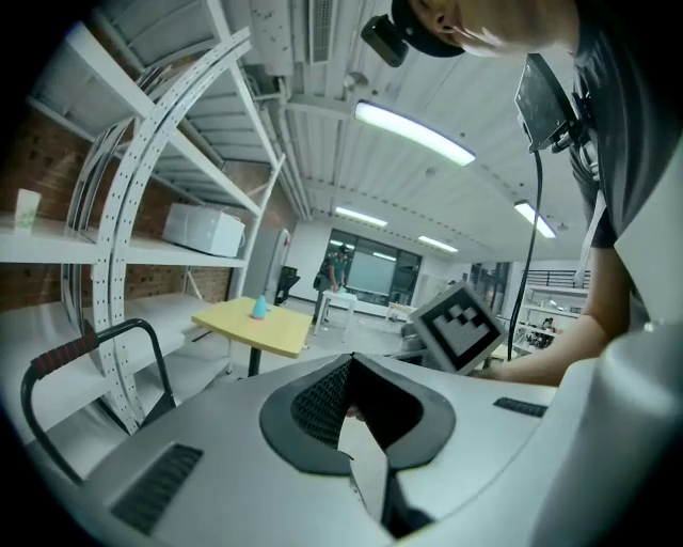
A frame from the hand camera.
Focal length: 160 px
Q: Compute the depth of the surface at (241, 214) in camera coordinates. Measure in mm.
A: 1894 millimetres, roughly.
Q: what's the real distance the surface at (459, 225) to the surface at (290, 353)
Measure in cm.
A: Looks like 428.4 centimetres.
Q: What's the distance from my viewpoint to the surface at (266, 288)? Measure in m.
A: The surface at (266, 288) sits about 2.025 metres away.
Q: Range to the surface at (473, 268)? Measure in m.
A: 5.448 metres or so.
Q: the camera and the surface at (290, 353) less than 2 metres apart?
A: Yes.
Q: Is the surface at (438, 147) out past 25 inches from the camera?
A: Yes.
